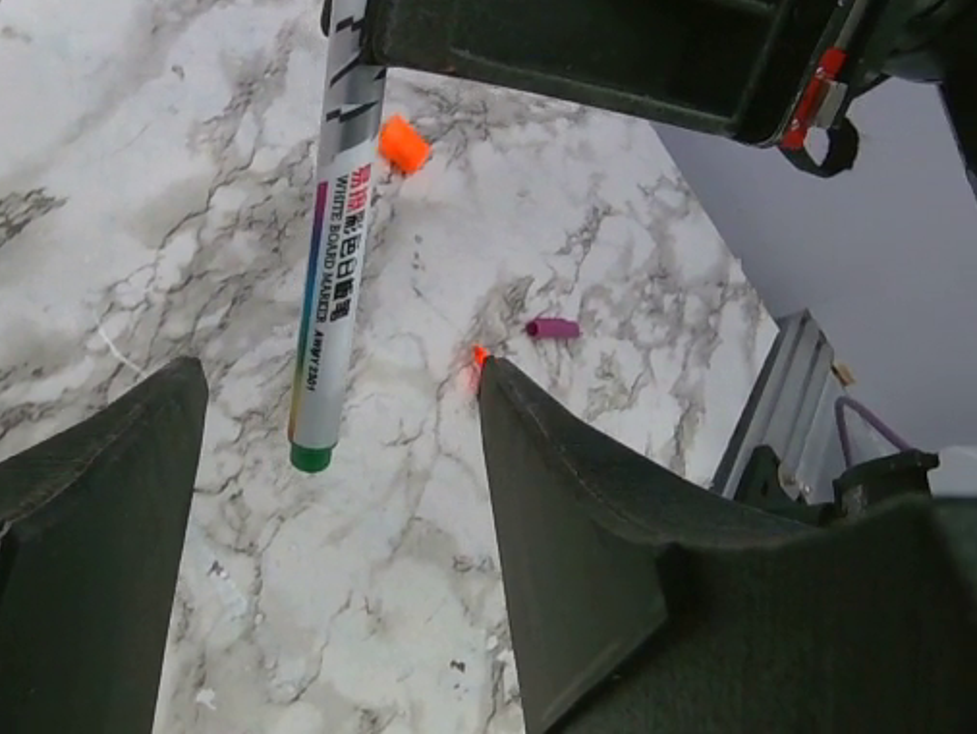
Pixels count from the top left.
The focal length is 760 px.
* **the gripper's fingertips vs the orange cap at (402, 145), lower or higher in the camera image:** lower
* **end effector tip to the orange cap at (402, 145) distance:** 0.326 meters
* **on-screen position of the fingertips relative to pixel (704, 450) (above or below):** above
